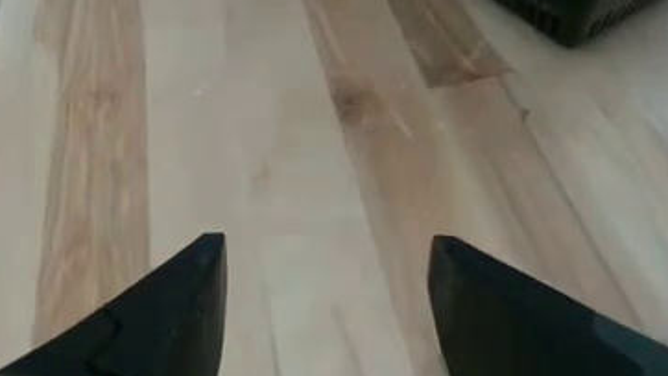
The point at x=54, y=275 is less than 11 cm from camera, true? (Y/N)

N

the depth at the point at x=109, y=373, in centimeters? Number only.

5.9

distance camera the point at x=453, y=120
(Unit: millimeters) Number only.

268

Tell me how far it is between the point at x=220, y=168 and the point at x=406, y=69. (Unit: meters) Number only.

0.100

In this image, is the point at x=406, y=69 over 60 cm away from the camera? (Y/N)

N

